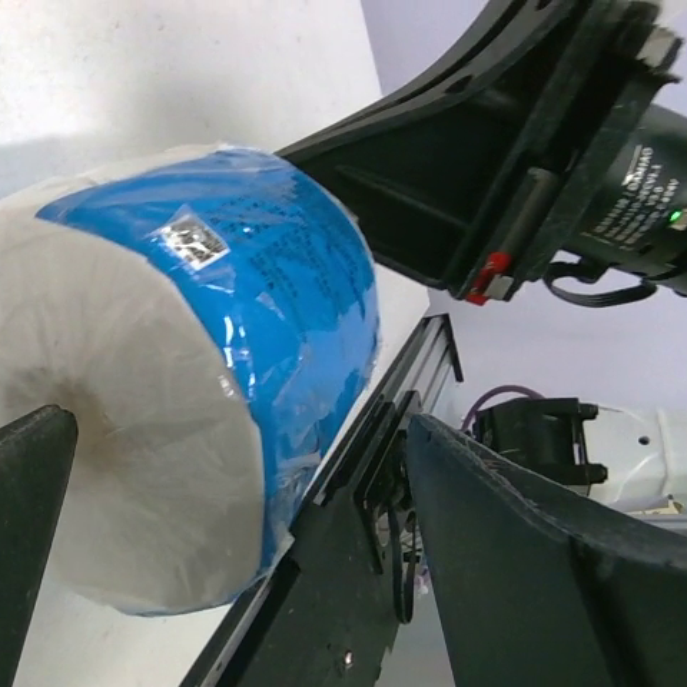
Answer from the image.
The distance separating the white roll at (146, 296) from the fingertips is 0.040 m.
